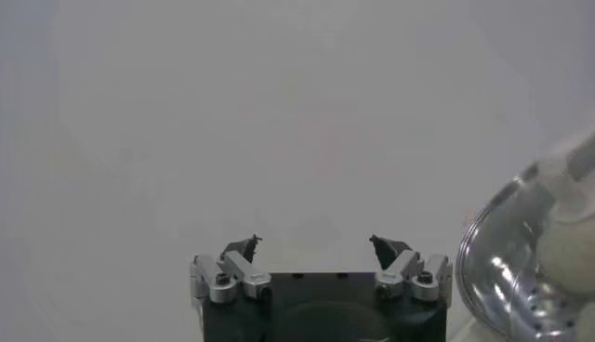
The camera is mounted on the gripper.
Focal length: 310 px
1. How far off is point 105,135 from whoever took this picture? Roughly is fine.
46 cm
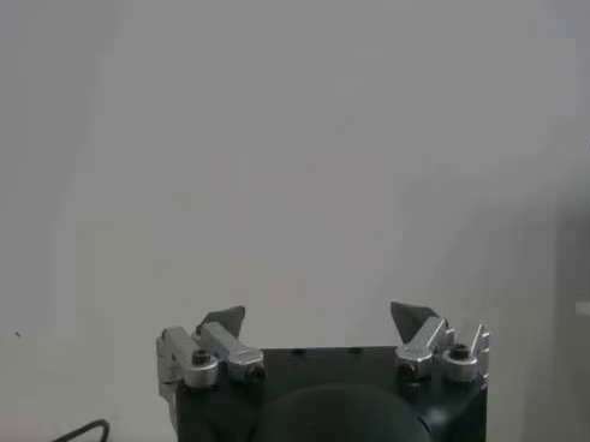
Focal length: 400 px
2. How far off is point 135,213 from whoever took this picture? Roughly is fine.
53 cm
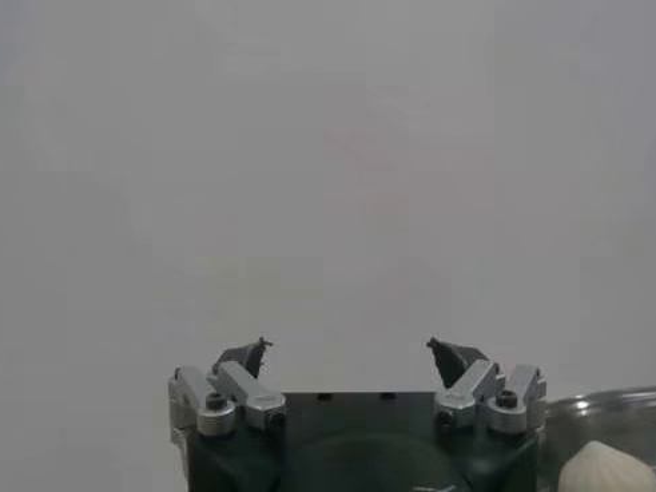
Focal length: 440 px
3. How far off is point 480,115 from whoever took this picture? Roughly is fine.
62 cm
